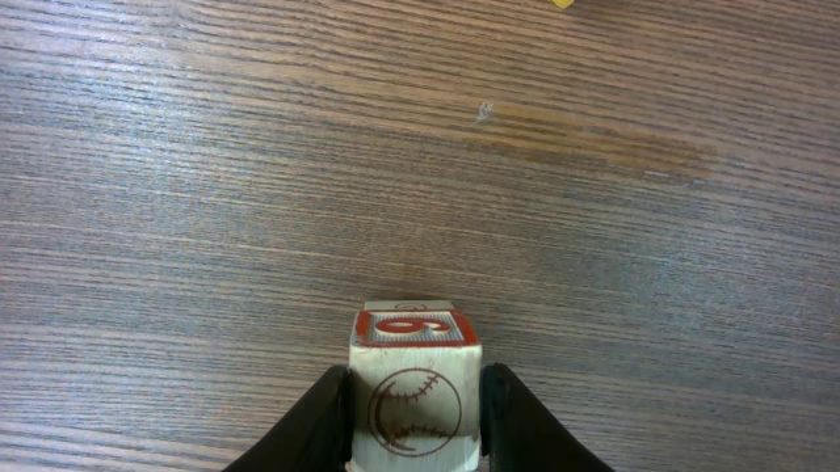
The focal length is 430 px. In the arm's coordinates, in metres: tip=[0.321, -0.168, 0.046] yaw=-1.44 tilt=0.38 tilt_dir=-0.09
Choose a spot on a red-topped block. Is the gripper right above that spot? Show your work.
Red-topped block: pixel (414, 403)
Spot straight below the gripper: (416, 387)
Offset right in the image ≈ -0.001 m
Offset up in the image ≈ -0.002 m
Image right, in the arm's axes = (cos(yaw), sin(yaw)) = (cos(-1.44), sin(-1.44)) = (0.130, -0.991)
Image up, in the arm's axes = (-sin(yaw), cos(yaw)) = (0.991, 0.130)
Move = offset right * image right + offset up * image up = -0.001 * (0.130, -0.991) + (-0.002) * (0.991, 0.130) = (-0.002, 0.001) m
Target = tip + move = (0.321, -0.168) + (-0.002, 0.001) = (0.319, -0.167) m
Distance to move = sqrt((-0.002)^2 + 0.001^2) = 0.002 m
Lined up (within 0.02 m)? 0.002 < 0.02, so yes
